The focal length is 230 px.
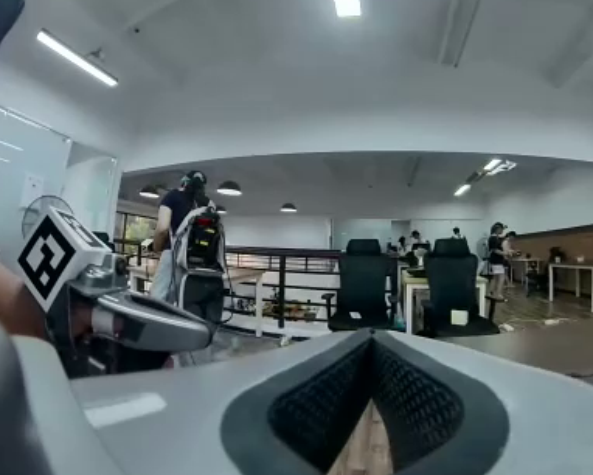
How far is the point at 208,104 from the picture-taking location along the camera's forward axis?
308.7 cm

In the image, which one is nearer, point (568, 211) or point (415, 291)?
point (415, 291)

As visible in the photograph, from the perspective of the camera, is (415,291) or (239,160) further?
(239,160)

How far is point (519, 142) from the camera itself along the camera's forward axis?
1.709m

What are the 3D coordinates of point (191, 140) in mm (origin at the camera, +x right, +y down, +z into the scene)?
(-1504, -1289, 3169)

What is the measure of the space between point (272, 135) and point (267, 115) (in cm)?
29.8

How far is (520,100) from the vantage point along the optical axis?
1.675 metres

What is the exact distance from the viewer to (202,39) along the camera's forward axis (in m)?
2.426

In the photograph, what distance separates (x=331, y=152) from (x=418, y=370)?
2586 mm

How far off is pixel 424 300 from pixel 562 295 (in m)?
3.843

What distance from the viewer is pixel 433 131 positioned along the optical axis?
2.083m

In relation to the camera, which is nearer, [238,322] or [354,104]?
[354,104]

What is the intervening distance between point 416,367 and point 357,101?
286.3 centimetres

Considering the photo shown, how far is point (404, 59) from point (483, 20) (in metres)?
1.037

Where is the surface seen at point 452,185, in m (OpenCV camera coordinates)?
(2.980, -1.006, 3.787)

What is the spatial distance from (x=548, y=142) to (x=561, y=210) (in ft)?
7.520

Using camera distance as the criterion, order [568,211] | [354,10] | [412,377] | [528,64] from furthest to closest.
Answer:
[568,211]
[528,64]
[354,10]
[412,377]

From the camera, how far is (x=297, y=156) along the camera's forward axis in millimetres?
2614

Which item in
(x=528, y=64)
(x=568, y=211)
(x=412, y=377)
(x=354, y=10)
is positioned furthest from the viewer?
(x=568, y=211)

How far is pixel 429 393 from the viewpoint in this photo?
0.059 m

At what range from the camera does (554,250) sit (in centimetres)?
268.6

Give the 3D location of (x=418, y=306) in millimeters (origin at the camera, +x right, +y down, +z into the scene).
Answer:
(1075, 662, 1914)

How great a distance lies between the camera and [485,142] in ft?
6.143
